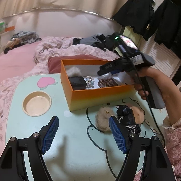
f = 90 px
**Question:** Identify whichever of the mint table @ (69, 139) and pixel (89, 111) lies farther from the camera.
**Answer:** pixel (89, 111)

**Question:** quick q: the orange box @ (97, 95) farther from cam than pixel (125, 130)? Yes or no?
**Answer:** yes

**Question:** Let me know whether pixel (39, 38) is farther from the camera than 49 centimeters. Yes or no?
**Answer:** yes

